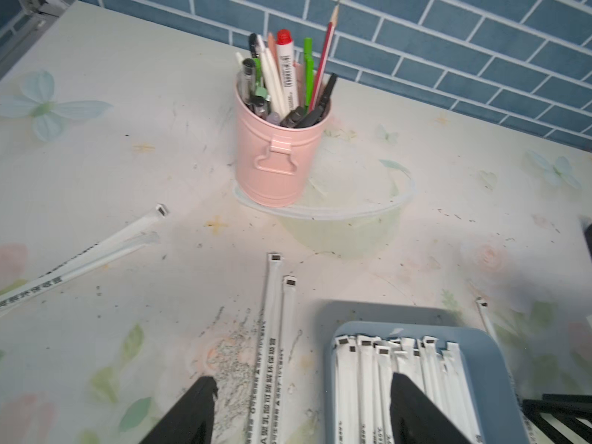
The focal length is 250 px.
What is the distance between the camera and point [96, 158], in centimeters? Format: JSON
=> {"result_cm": 30.0}
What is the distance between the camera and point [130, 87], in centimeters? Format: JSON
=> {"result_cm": 36.2}
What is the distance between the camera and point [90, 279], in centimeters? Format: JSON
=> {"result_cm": 23.9}
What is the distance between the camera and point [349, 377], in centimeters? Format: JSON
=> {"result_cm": 23.2}
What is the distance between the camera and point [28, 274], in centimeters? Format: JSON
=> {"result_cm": 23.0}
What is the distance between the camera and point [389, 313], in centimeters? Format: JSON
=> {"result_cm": 28.4}
